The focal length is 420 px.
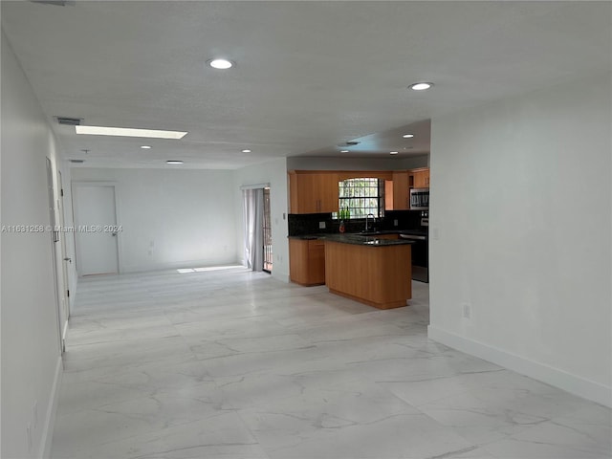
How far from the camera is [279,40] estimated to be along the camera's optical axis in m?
2.19

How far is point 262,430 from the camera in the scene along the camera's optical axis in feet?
9.01

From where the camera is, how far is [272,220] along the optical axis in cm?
855

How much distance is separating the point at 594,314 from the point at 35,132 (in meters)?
4.22

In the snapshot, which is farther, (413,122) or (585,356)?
(413,122)

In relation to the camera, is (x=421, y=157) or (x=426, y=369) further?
(x=421, y=157)

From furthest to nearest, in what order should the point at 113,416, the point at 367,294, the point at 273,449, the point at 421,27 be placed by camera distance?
the point at 367,294 > the point at 113,416 > the point at 273,449 > the point at 421,27

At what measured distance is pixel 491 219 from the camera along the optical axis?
3713 mm

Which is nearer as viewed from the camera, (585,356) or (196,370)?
(585,356)

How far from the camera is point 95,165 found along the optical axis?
859 centimetres

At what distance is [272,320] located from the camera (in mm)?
5324

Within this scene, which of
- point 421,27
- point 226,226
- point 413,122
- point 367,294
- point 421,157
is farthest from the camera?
point 226,226

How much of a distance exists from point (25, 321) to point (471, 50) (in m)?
2.79

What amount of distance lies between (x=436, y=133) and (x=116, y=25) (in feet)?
10.4

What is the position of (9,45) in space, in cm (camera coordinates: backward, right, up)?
(-214, -151, 94)

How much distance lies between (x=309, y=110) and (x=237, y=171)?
6.47m

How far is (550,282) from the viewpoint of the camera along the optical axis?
3.26 meters

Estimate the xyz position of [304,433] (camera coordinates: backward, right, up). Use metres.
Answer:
(-2.69, -0.01, -1.31)

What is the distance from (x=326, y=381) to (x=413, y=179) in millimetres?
5828

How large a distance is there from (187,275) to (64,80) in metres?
6.40

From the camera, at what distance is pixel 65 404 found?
10.4 ft

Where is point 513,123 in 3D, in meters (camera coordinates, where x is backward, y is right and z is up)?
(-3.46, 1.71, 0.87)

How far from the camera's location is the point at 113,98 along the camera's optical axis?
329 centimetres
